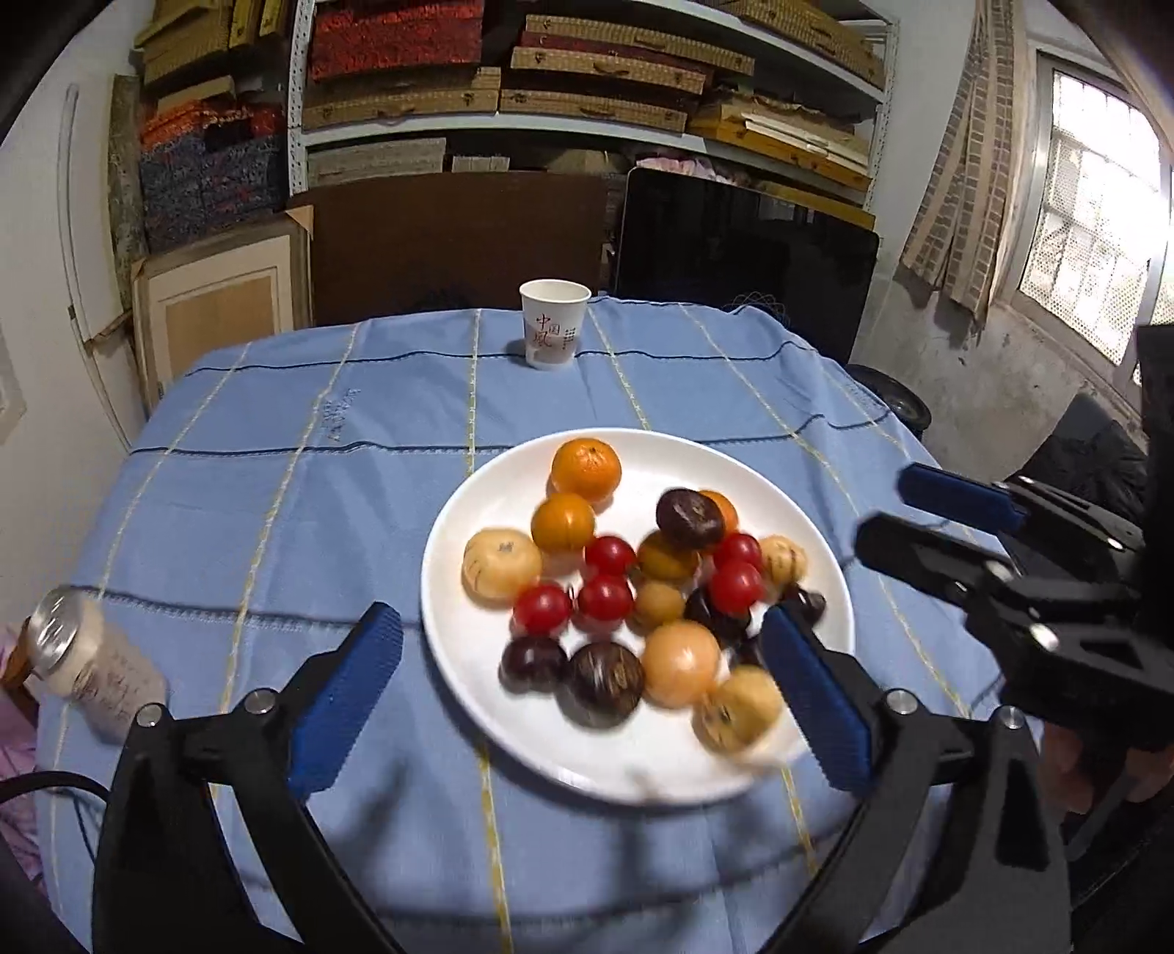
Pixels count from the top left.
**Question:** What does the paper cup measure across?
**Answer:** 6.1 cm

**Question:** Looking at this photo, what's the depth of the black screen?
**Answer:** 117.8 cm

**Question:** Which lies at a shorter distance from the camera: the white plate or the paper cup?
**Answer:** the white plate

